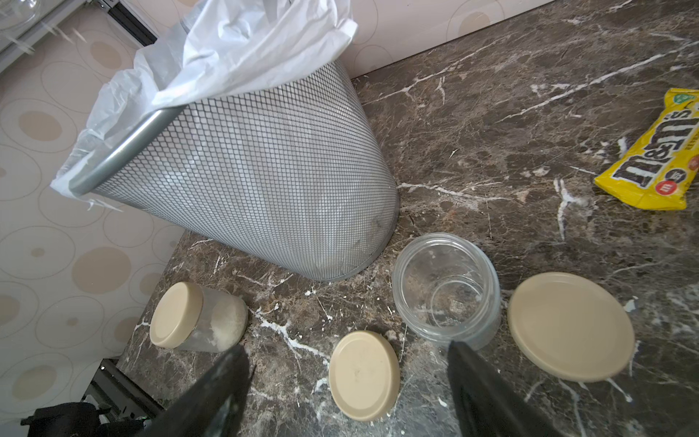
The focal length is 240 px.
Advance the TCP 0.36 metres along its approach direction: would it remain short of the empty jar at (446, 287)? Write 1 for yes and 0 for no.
0
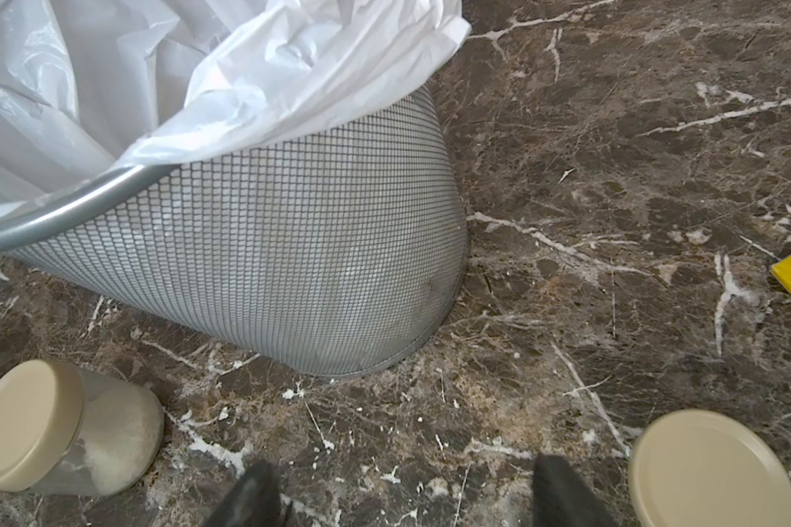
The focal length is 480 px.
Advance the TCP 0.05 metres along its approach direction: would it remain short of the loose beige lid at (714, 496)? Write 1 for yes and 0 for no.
1
